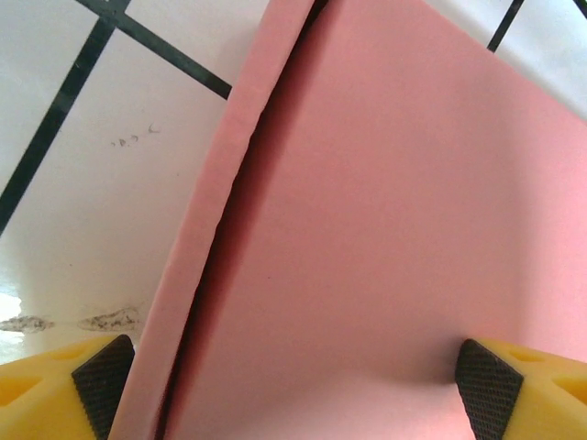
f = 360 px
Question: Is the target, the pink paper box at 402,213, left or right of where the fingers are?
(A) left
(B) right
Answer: B

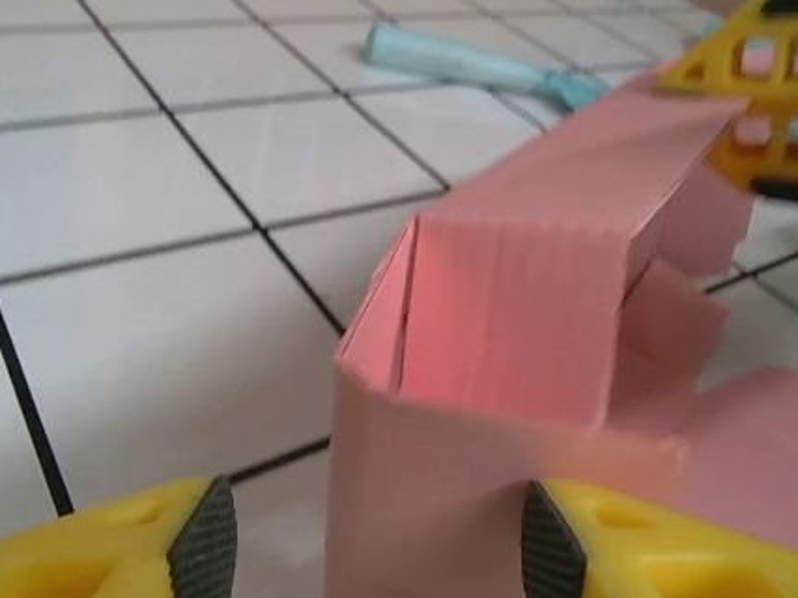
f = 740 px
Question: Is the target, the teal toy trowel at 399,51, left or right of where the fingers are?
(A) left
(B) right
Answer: B

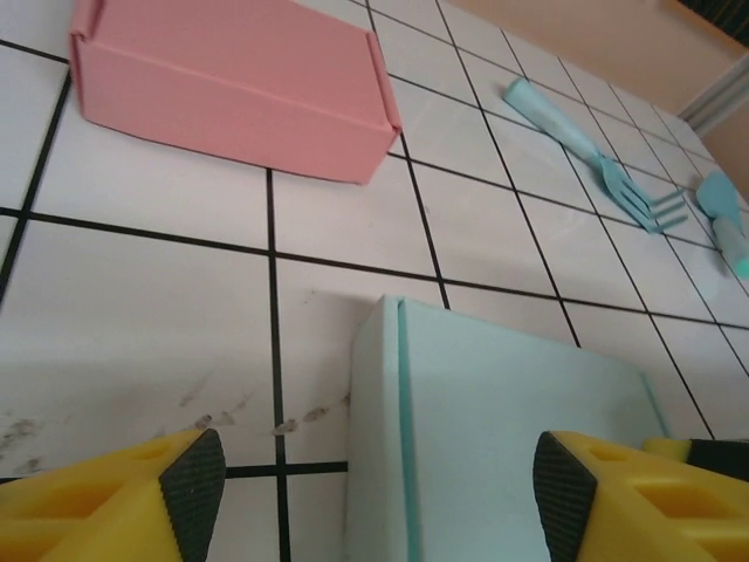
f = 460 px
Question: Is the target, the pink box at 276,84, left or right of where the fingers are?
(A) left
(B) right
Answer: A

